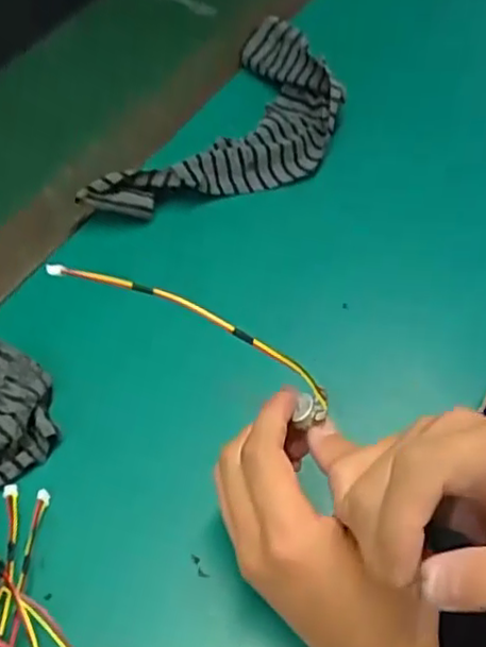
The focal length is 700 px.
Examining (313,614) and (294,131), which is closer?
(313,614)

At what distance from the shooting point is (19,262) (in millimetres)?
510

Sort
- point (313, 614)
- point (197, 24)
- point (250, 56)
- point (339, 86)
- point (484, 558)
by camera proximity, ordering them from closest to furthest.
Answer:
point (484, 558)
point (313, 614)
point (339, 86)
point (250, 56)
point (197, 24)

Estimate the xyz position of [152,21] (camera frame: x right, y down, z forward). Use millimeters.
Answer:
(-99, -327, 783)

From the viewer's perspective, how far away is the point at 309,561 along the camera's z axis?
0.963 feet

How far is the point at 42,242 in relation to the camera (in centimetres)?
51.3

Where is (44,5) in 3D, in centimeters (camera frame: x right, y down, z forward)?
(-26.2, -41.7, 94.4)

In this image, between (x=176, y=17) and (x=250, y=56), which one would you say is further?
(x=176, y=17)

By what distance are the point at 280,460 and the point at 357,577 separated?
59mm

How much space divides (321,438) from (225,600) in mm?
102

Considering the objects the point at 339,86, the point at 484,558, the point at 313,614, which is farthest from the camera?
the point at 339,86

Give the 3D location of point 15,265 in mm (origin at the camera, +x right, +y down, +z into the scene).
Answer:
(-165, -42, 509)

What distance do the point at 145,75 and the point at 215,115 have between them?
32.3 cm

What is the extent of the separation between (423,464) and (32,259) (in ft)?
1.16

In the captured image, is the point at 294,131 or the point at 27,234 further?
the point at 294,131

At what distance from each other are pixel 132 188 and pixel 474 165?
3.256 feet

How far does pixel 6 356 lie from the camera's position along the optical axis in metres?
0.41

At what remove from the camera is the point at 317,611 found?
305mm

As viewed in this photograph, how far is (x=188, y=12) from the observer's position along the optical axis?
731 millimetres

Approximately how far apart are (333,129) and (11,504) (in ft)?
1.17

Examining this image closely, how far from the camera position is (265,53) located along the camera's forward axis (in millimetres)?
611

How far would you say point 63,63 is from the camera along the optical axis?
3.092ft

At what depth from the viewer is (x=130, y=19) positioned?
806 millimetres
